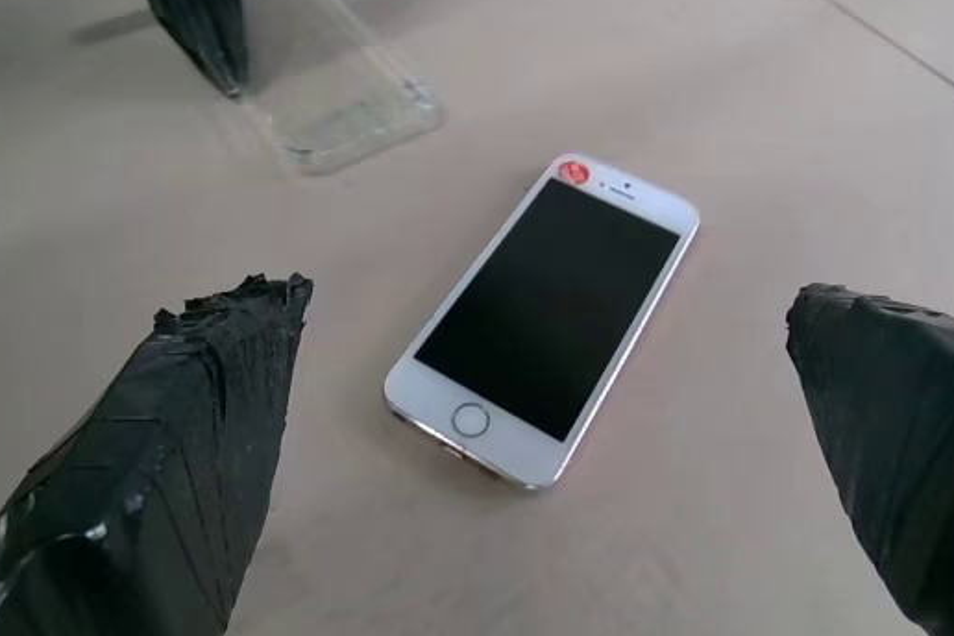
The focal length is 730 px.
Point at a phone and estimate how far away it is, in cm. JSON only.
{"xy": [544, 324], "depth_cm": 22.2}
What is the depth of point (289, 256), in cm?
24.3
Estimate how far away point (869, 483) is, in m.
0.082
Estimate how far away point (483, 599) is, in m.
0.180
